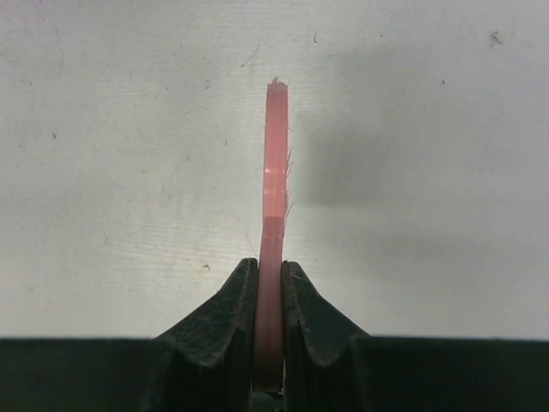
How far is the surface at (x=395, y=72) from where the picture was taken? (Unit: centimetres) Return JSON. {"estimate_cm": 34.2}
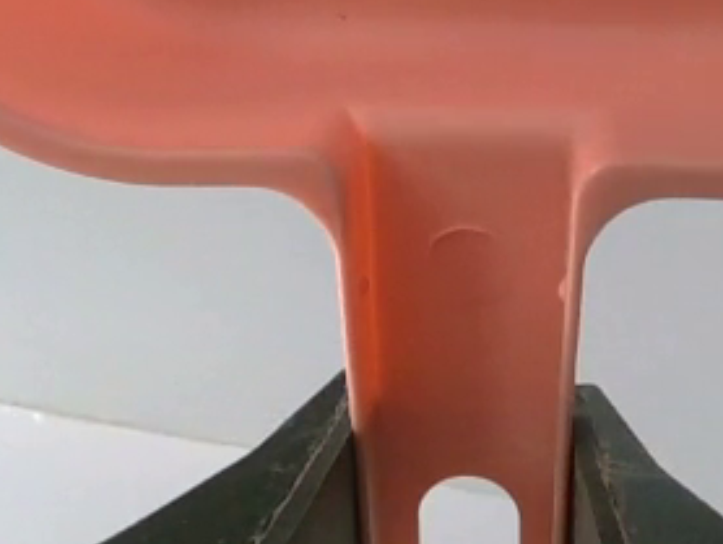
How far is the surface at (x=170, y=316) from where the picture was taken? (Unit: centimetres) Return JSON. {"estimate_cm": 64.3}
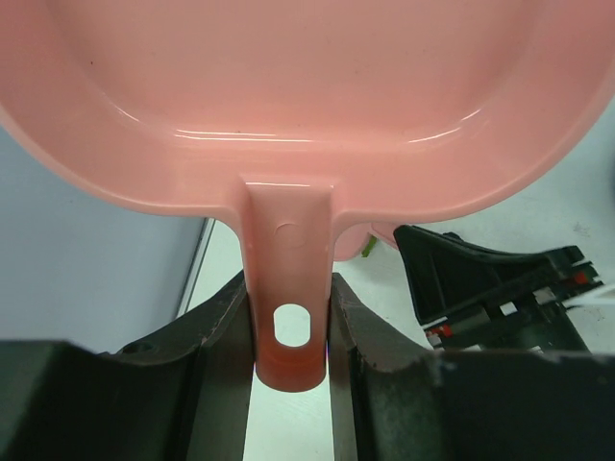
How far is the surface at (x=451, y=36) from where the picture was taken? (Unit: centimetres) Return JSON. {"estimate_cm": 9.6}
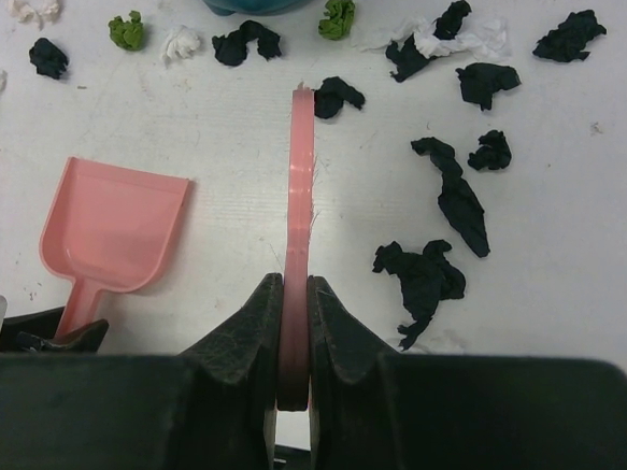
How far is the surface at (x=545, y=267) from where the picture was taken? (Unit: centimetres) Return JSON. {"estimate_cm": 37.4}
